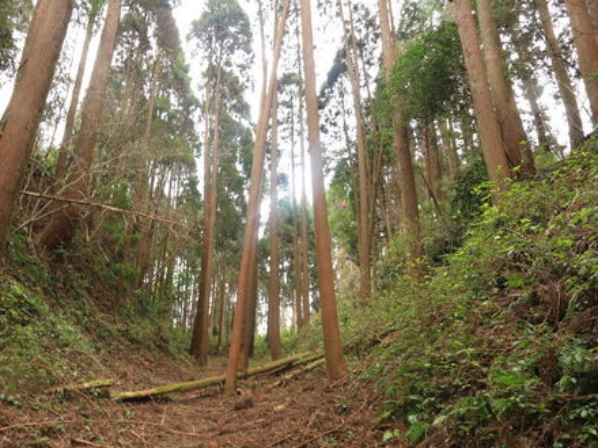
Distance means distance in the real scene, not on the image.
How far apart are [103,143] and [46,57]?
4.45 metres

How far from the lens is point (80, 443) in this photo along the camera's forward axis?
341 centimetres

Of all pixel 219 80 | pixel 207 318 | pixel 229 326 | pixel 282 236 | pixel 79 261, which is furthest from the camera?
pixel 229 326

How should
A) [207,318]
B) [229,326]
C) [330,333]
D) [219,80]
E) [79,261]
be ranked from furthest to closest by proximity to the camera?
1. [229,326]
2. [219,80]
3. [207,318]
4. [79,261]
5. [330,333]

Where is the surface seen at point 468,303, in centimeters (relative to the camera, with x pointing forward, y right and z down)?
(435, 178, 86)

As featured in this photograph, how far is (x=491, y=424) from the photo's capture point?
2.73 meters

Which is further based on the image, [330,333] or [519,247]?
[330,333]

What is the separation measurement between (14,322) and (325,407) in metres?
4.49

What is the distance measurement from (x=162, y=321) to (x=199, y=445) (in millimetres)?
12023

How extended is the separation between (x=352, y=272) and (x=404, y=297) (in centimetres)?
1485

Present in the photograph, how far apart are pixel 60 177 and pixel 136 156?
6.13 ft

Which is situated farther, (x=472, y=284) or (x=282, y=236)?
(x=282, y=236)

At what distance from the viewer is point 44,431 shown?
3258mm

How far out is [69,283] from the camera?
9.12 m

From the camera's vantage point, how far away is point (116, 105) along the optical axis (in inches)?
537

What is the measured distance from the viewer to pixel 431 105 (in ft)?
34.7

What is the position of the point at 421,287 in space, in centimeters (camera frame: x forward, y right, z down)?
(693, 206, 110)

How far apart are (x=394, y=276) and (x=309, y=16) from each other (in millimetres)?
7478

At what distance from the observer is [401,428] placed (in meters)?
3.44

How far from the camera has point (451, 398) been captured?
3290mm

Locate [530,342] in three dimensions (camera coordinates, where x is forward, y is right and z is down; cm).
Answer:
(304, 169, 89)

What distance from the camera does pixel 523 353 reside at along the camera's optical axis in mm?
2996

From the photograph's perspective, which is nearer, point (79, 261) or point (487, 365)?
point (487, 365)
